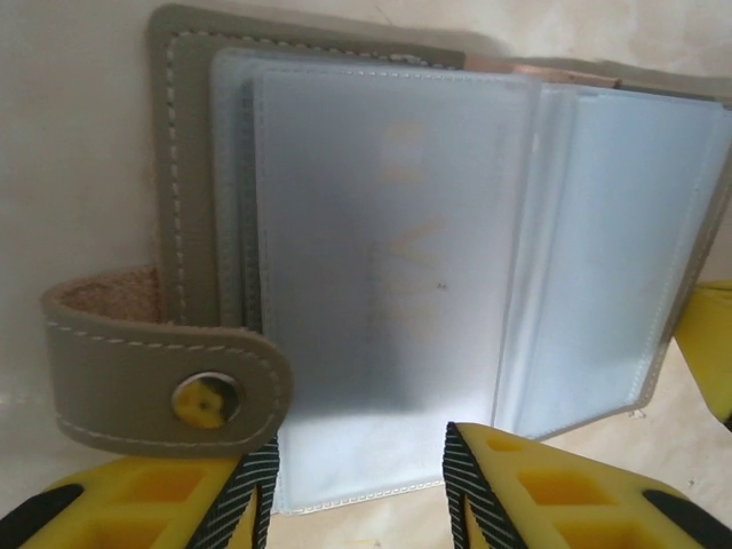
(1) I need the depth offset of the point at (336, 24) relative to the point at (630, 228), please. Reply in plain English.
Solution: Something like -42 millimeters.
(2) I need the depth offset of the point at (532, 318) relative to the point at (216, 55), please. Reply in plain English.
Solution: Something like 43 millimeters.
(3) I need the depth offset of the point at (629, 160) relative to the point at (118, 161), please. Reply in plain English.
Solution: Something like 42 millimeters.
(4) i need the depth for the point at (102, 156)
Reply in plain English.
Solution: 73 millimeters.
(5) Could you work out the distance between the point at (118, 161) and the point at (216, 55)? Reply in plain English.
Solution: I get 24 millimeters.
